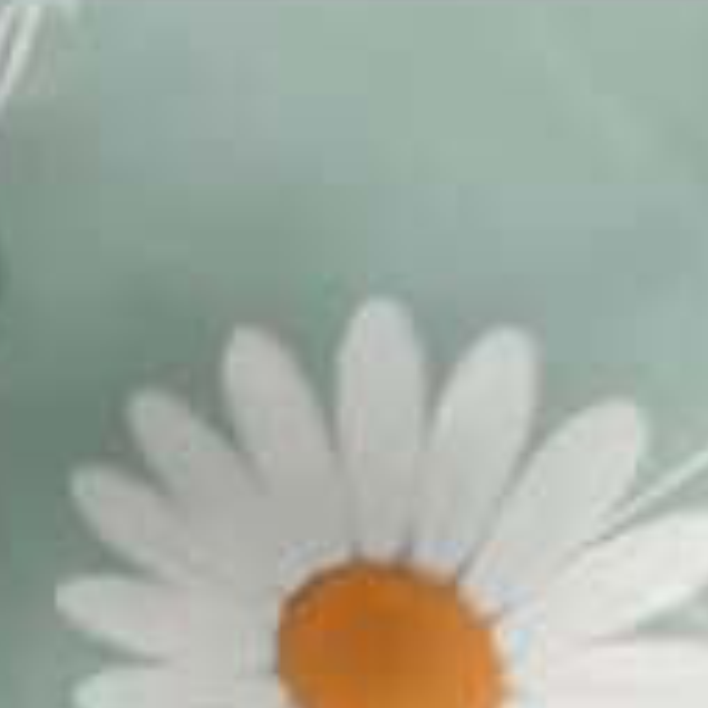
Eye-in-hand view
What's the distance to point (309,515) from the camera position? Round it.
Point (309,515) is at a depth of 22 cm.
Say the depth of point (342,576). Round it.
Relative to the camera, point (342,576) sits at a depth of 22 cm.
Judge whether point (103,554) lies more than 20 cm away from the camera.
yes
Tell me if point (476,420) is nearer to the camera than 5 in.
no
